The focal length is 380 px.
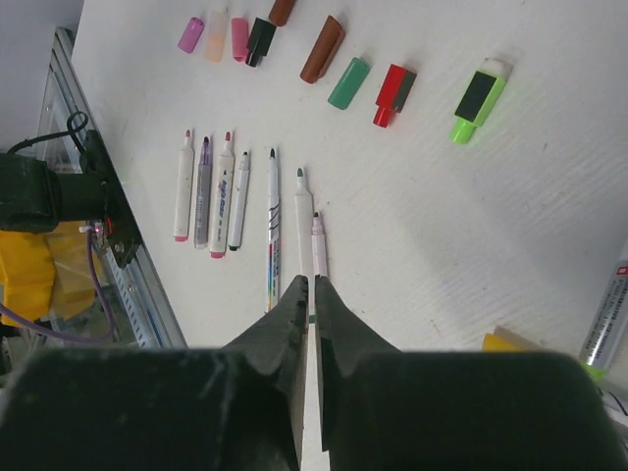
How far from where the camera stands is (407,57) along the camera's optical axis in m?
0.216

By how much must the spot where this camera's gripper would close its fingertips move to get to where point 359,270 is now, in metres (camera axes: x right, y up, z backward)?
(0.031, -0.004, -0.104)

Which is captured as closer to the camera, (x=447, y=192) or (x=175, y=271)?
(x=447, y=192)

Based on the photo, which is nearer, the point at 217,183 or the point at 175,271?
the point at 217,183

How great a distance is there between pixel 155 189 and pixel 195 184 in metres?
0.083

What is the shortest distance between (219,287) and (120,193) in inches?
9.25

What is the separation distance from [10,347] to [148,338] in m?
2.559

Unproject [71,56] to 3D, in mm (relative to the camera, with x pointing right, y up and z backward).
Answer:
(-374, 279, -579)

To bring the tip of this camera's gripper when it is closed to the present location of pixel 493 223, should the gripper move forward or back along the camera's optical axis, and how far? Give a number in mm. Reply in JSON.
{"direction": "forward", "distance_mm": 45}

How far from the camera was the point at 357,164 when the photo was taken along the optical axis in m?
0.246

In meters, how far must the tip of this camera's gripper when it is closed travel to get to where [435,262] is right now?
0.097

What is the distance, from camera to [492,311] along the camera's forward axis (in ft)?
0.652

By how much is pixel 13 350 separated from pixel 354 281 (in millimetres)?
2877

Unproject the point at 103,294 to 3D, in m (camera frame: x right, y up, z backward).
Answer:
(-0.315, -0.084, -0.564)

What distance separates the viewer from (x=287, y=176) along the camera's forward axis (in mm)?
288

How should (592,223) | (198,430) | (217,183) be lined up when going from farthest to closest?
(217,183), (592,223), (198,430)

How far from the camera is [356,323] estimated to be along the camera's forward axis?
0.316 feet

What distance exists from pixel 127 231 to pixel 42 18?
15.18 inches

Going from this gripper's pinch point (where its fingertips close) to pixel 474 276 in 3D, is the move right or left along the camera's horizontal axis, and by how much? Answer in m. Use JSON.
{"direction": "right", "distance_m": 0.086}

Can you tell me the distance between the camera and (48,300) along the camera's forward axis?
77.6 cm

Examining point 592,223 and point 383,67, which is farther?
point 383,67

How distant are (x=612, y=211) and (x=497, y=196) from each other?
1.88 inches

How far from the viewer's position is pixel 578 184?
6.65 inches

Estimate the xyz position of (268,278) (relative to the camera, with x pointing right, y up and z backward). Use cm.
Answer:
(-3.7, -3.2, -30.4)

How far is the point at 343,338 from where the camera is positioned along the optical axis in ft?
0.281

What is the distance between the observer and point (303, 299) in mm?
117

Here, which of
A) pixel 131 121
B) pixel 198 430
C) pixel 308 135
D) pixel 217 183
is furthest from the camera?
pixel 131 121
